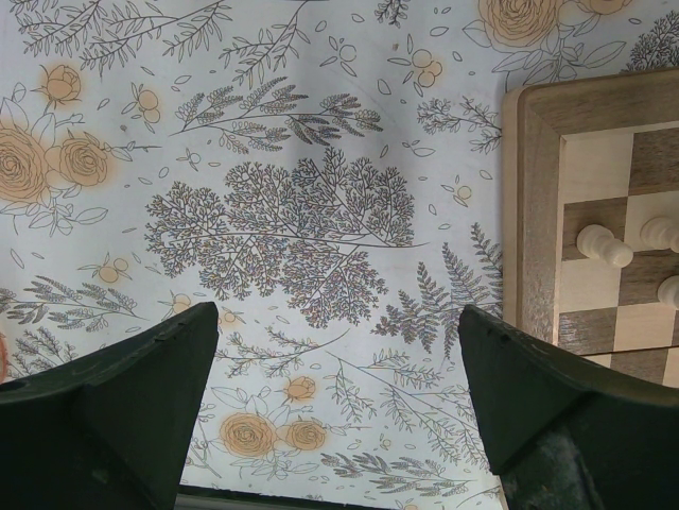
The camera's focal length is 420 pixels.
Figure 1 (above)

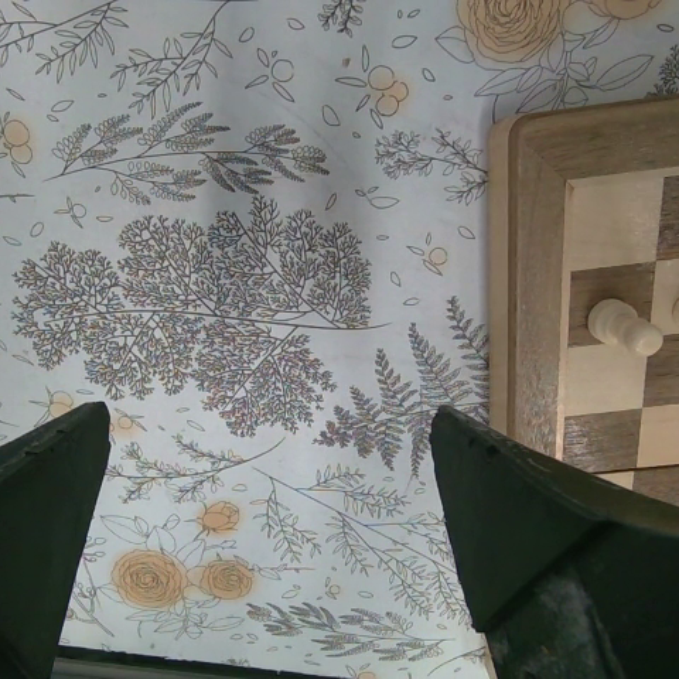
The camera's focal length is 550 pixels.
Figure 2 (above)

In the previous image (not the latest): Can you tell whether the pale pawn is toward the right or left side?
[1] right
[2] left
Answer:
[1] right
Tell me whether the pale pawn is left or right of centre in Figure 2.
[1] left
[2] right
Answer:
[2] right
